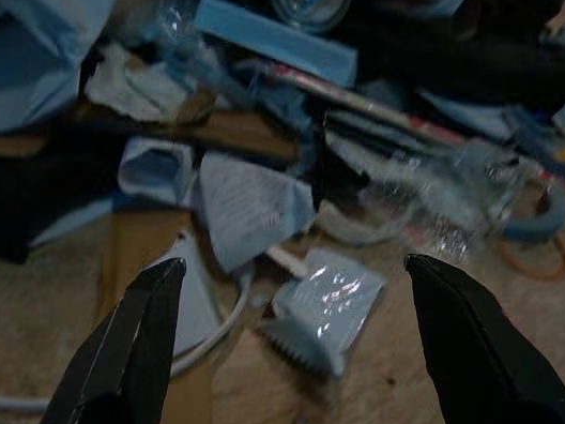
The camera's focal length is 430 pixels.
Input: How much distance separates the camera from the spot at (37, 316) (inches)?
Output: roughly 6.9 inches
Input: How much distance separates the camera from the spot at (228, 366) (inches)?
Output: roughly 6.6 inches
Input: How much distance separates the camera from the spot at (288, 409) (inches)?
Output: roughly 6.3 inches
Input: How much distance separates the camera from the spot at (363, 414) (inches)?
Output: roughly 6.3 inches
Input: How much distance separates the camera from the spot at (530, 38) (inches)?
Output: roughly 14.7 inches
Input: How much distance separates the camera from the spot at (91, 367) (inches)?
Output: roughly 2.7 inches
